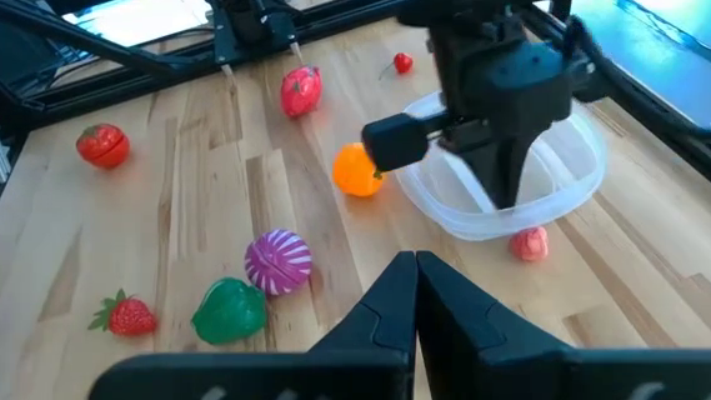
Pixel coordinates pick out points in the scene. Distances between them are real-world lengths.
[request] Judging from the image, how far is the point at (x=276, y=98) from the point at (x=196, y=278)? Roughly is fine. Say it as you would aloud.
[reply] Twenty-seven centimetres
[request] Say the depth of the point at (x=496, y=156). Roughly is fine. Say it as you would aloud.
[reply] Twenty-nine centimetres
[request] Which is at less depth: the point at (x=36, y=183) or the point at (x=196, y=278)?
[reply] The point at (x=196, y=278)
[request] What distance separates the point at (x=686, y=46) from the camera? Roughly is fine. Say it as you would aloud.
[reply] One hundred seventy-five centimetres
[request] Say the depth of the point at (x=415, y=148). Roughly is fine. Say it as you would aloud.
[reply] Twenty-nine centimetres
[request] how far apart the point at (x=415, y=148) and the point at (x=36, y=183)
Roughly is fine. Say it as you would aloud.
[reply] Fifty-one centimetres
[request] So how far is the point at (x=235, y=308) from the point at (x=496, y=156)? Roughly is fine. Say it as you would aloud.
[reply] Twenty-three centimetres
